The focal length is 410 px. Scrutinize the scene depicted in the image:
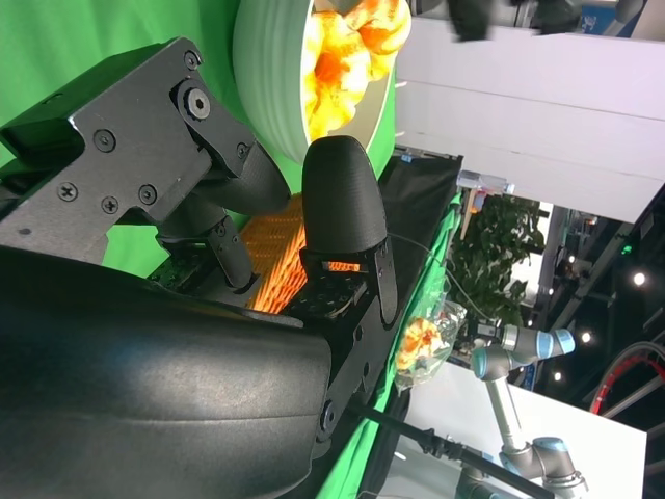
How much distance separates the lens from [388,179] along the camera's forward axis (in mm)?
1273

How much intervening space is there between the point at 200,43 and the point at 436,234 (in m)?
0.95

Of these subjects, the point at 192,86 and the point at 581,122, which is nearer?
the point at 192,86

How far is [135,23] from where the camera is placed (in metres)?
0.24

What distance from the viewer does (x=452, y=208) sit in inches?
48.90

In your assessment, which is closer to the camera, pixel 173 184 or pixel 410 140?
pixel 173 184

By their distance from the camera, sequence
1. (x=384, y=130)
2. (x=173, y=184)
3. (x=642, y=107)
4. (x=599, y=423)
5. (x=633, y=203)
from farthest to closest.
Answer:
(x=633, y=203) → (x=642, y=107) → (x=599, y=423) → (x=384, y=130) → (x=173, y=184)

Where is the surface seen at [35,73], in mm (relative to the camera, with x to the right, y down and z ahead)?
(-151, -88, 201)

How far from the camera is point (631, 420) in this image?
15.175ft

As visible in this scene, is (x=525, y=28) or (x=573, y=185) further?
(x=573, y=185)

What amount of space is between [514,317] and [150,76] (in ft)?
15.06

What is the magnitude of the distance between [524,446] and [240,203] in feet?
5.60

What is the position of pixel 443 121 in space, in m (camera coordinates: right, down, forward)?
(0.696, -0.834, 2.634)

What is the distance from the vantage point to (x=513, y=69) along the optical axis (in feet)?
7.24

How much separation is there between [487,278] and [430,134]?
2.29m

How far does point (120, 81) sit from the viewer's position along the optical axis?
91 millimetres

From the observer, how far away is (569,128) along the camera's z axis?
2287mm

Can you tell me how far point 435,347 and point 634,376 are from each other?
16.522ft

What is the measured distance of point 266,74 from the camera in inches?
12.10

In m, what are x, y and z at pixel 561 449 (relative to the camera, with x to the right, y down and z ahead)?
(0.822, 0.734, 1.460)

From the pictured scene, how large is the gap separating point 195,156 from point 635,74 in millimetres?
2535

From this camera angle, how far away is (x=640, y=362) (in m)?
4.58

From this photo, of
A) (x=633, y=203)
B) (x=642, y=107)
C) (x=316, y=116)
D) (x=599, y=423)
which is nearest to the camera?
(x=316, y=116)
